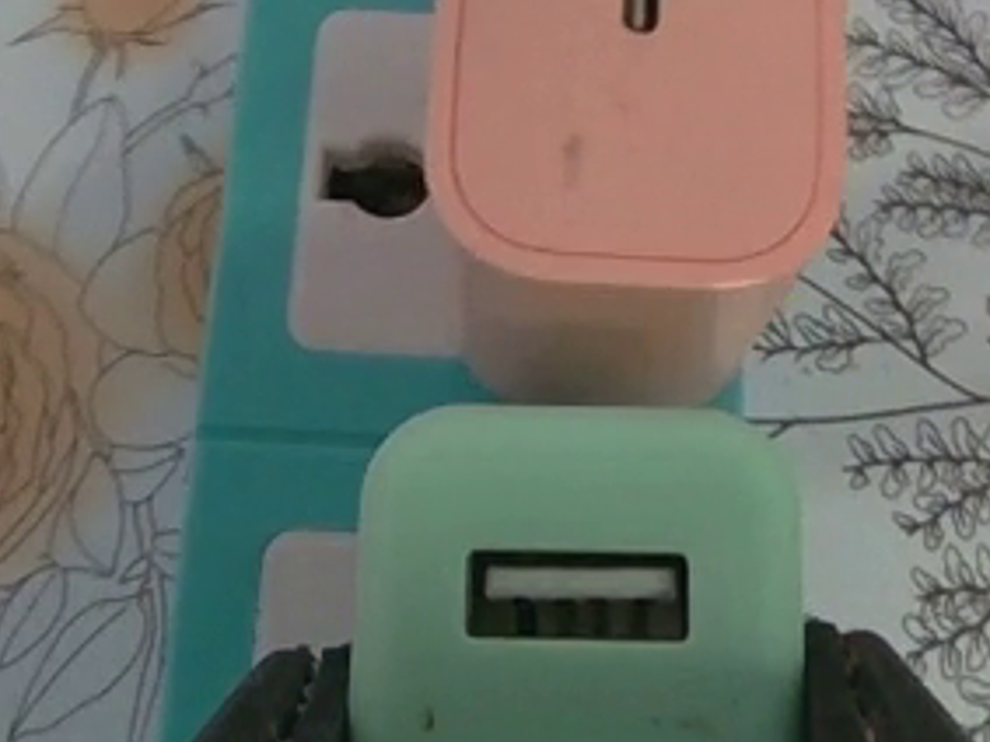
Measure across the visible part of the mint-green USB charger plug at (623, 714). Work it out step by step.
True size ≈ 2.5 cm
Endpoints: (348, 714), (799, 714)
Size in pixels = 799 − 348 = 451 px
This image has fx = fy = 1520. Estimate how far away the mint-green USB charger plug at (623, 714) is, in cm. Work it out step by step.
Depth = focal length × true size / size in pixels = 1520 × 2.5 / 451 = 8.4 cm
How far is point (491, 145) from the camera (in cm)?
9.8
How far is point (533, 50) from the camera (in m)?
0.100
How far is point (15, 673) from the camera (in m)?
0.155
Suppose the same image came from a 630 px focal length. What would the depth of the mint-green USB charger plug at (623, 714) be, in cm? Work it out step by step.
Depth = focal length × true size / size in pixels = 630 × 2.5 / 451 = 3.5 cm
